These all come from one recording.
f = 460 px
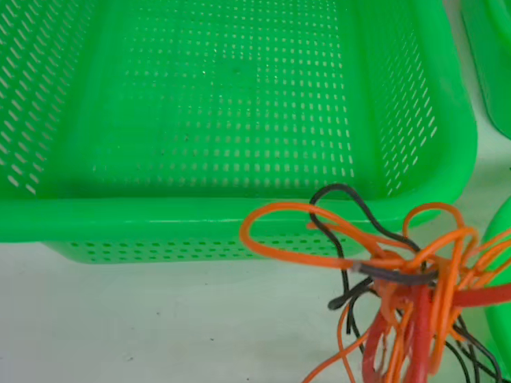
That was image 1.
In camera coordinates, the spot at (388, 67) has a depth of 32.2 centimeters.
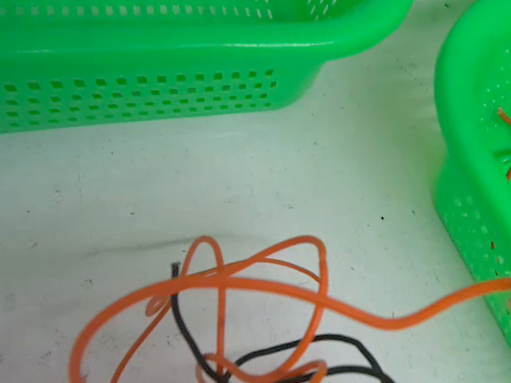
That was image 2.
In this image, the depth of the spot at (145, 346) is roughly 22.4 centimeters.
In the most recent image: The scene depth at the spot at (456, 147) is 16.3 centimeters.
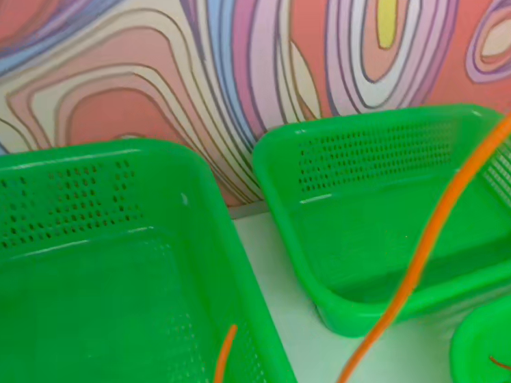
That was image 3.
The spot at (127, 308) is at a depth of 50.3 centimeters.
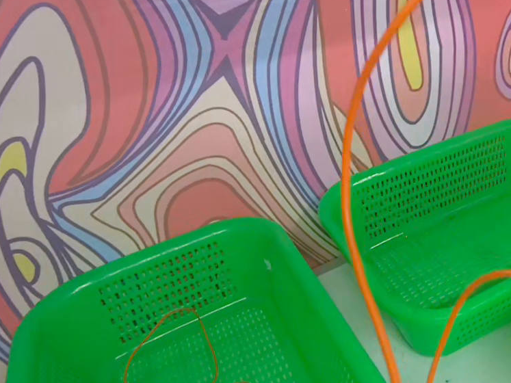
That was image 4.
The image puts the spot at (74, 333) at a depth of 54.5 centimeters.
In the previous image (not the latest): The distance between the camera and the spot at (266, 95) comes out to 55.5 centimeters.
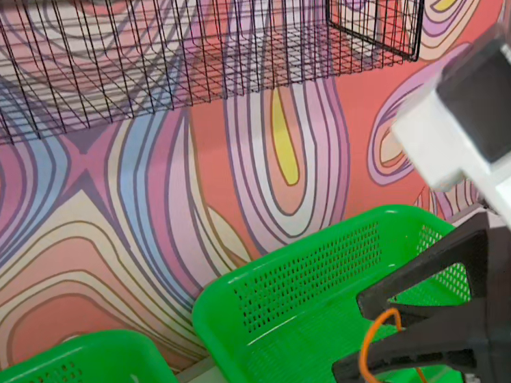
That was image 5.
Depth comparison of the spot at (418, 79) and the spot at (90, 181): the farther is the spot at (418, 79).
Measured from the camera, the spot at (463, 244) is 19.5 centimeters away.
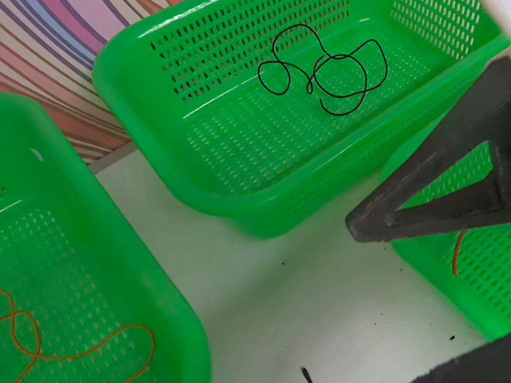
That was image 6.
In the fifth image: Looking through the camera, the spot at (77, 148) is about 52.2 centimeters away.
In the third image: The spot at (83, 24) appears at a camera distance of 46.7 centimeters.
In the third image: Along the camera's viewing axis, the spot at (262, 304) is 38.9 centimeters out.
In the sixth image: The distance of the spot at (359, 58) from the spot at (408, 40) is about 6.8 centimeters.
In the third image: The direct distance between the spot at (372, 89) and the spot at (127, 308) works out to 37.0 centimeters.
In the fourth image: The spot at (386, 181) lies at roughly 59.1 centimeters from the camera.
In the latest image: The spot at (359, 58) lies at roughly 56.4 centimeters from the camera.
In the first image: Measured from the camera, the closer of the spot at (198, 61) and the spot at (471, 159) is the spot at (471, 159).
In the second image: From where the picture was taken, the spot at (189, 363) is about 22.1 centimeters away.
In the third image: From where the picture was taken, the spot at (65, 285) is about 52.4 centimeters away.
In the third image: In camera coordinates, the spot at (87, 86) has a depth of 50.0 centimeters.
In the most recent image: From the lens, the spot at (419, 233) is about 16.9 centimeters away.
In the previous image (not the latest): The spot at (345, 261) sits 69.3 centimeters from the camera.
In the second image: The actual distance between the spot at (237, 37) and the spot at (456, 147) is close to 8.7 centimeters.
